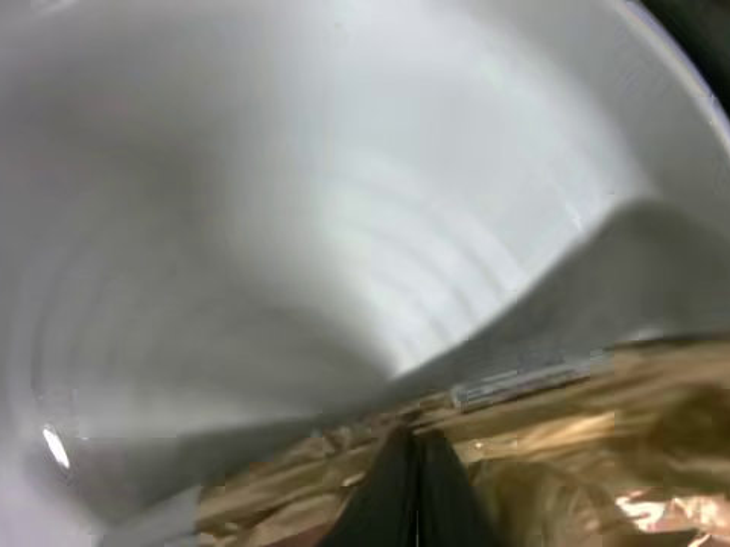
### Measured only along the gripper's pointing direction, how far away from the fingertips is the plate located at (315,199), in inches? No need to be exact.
Approximately 1 inch.

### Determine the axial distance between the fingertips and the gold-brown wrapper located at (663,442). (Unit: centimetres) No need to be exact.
About 1 centimetre, forward only.

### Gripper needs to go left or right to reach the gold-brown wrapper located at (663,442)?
Right, no doubt.

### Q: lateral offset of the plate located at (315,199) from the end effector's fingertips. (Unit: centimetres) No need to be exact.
2 centimetres left, roughly.

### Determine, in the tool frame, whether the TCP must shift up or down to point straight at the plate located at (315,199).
It's up in the gripper's frame.

